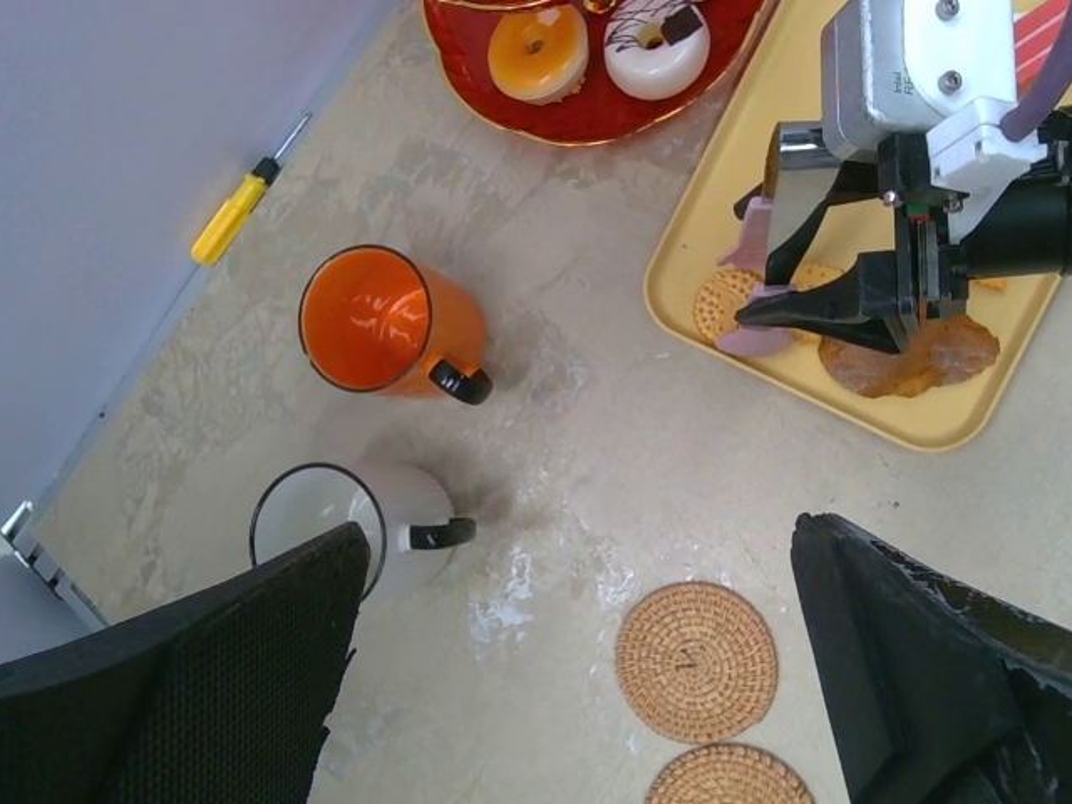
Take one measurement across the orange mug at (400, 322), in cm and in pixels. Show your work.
Real size ≈ 11.2 cm
Opposite edges: (300, 311), (485, 332)
Size in pixels = √((485 − 300)² + (332 − 311)²) = 186 px
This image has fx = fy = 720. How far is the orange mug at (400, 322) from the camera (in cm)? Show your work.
Depth = focal length × real size / size in pixels = 720 × 11.2 / 186 = 43.4 cm
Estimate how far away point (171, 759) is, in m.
0.081
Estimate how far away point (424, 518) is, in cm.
43.4
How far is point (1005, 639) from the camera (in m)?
0.080
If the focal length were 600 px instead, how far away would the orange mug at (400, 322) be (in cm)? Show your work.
Depth = focal length × real size / size in pixels = 600 × 11.2 / 186 = 36.1 cm
